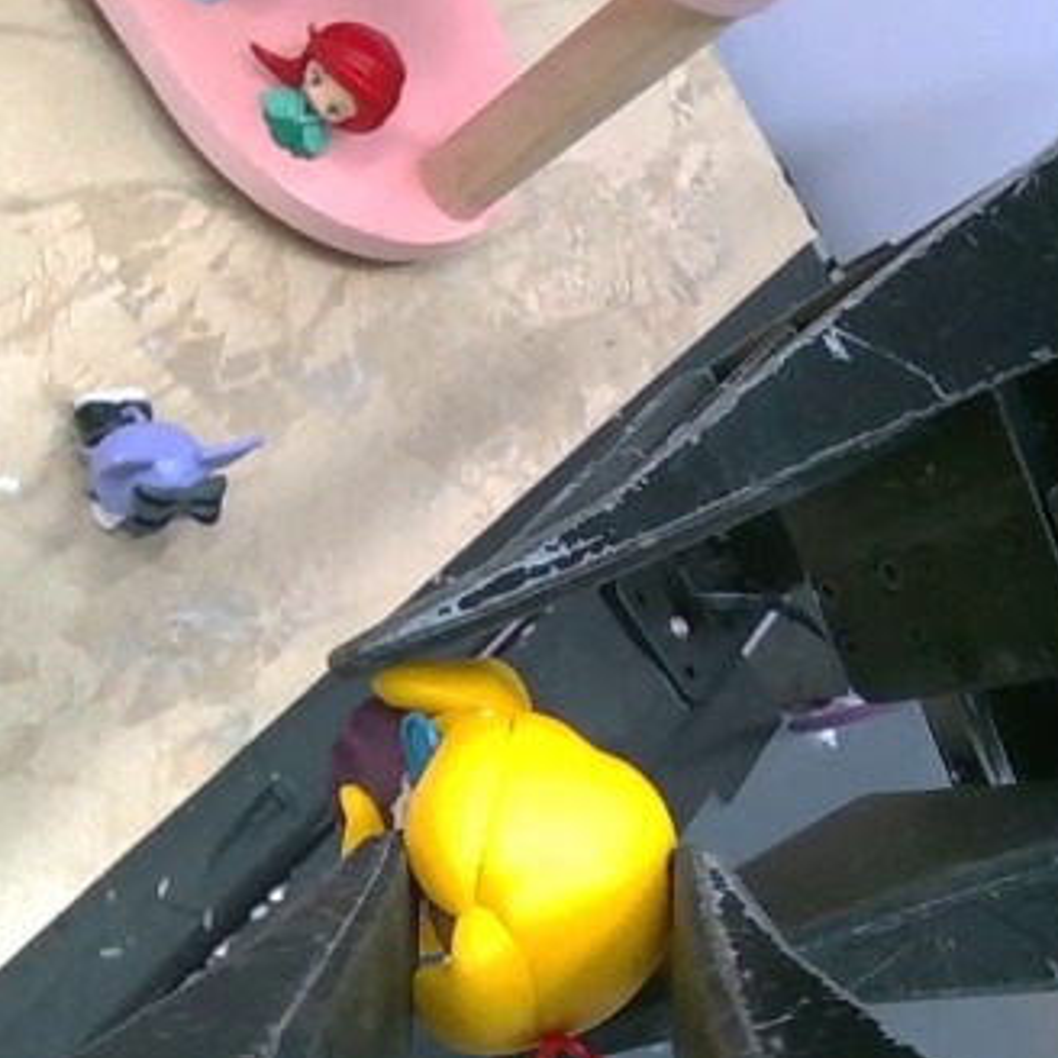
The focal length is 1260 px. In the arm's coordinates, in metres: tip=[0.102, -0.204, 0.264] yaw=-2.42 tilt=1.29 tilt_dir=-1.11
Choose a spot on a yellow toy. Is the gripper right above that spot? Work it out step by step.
Yellow toy: pixel (537, 837)
Spot straight below the gripper: (541, 859)
Offset right in the image ≈ -0.008 m
Offset up in the image ≈ 0.000 m
Image right, in the arm's axes = (cos(yaw), sin(yaw)) = (cos(-2.42), sin(-2.42)) = (-0.751, -0.661)
Image up, in the arm's axes = (-sin(yaw), cos(yaw)) = (0.661, -0.751)
Move = offset right × image right + offset up × image up = -0.008 × (-0.751, -0.661) + 0.000 × (0.661, -0.751) = (0.006, 0.005) m
Target = tip + move = (0.102, -0.204) + (0.006, 0.005) = (0.108, -0.199) m
Length of the move = √(0.006² + 0.005²) = 0.008 m
Lined up (within 0.02 m)? 0.008 < 0.02, so yes
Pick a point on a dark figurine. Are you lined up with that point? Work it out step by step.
Dark figurine: pixel (156, 479)
Spot straight below the gripper: (541, 859)
Offset right in the image ≈ 0.032 m (measured in the arm's xy plane; from this camera angle, the point appears left of the landing spot)
Offset up in the image ≈ 0.149 m
Image right, in the arm's axes = (cos(yaw), sin(yaw)) = (cos(-2.42), sin(-2.42)) = (-0.751, -0.661)
Image up, in the arm's axes = (-sin(yaw), cos(yaw)) = (0.661, -0.751)
Move = offset right × image right + offset up × image up = 0.032 × (-0.751, -0.661) + 0.149 × (0.661, -0.751) = (0.074, -0.133) m
Target = tip + move = (0.102, -0.204) + (0.074, -0.133) = (0.176, -0.337) m
Length of the move = √(0.074² + (-0.133)²) = 0.152 m
Lined up (within 0.02 m)? 0.152 ≥ 0.02, so no
